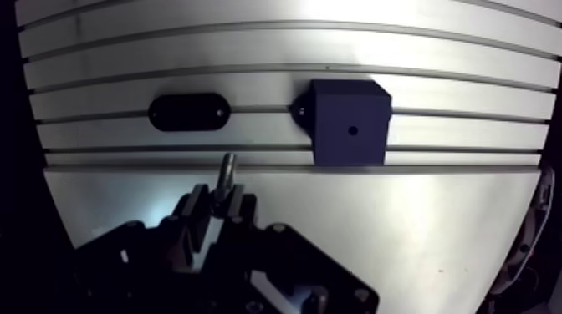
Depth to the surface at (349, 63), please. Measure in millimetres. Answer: around 345 mm
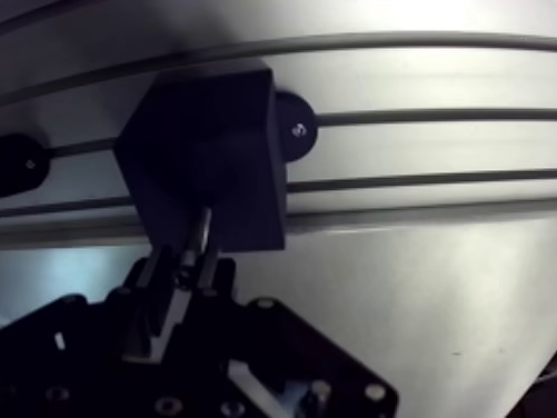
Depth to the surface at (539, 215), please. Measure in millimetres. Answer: around 284 mm
